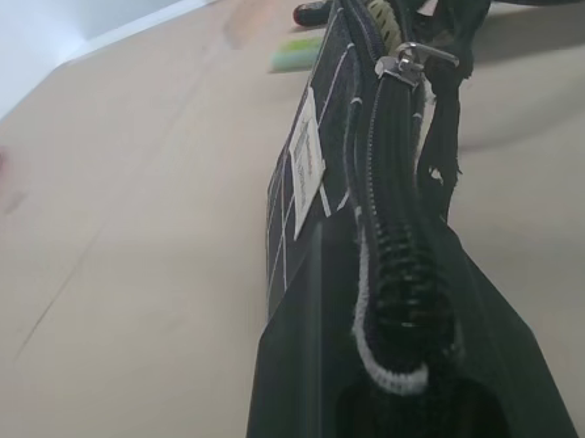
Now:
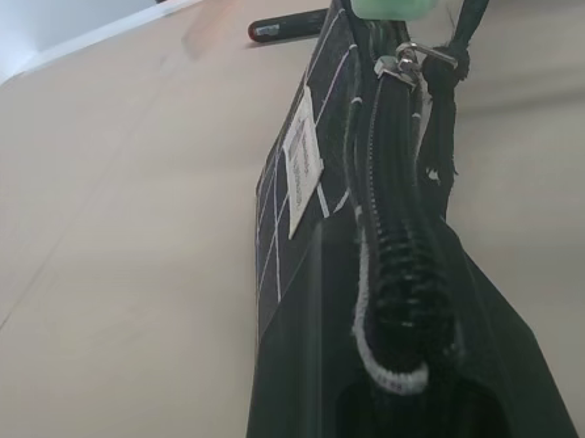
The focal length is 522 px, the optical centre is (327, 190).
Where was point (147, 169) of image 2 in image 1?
[185, 159]
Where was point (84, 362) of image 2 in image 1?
[121, 347]
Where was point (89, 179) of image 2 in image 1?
[130, 167]
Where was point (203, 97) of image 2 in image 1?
[241, 88]
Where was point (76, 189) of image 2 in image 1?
[118, 177]
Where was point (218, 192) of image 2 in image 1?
[253, 183]
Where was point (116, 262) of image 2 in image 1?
[153, 250]
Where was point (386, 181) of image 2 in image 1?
on the gripper
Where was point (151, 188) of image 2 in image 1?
[188, 177]
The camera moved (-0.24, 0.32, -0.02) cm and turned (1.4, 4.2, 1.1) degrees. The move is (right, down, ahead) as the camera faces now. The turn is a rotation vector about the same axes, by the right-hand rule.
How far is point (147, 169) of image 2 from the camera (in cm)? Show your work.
Match in image 1: (185, 159)
Lens distortion: small
Without the rotation = (185, 159) rotated by (-1.4, -4.2, -1.1) degrees = (143, 174)
Parallax in y = 174 - 169 = 5 px, too small to triangulate
Depth: about 35.5 cm
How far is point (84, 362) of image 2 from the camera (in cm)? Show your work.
Match in image 1: (121, 347)
Lens distortion: small
Without the rotation = (121, 347) rotated by (-1.4, -4.2, -1.1) degrees = (77, 371)
Parallax in y = 371 - 362 = 9 px, too small to triangulate
Depth: about 23.1 cm
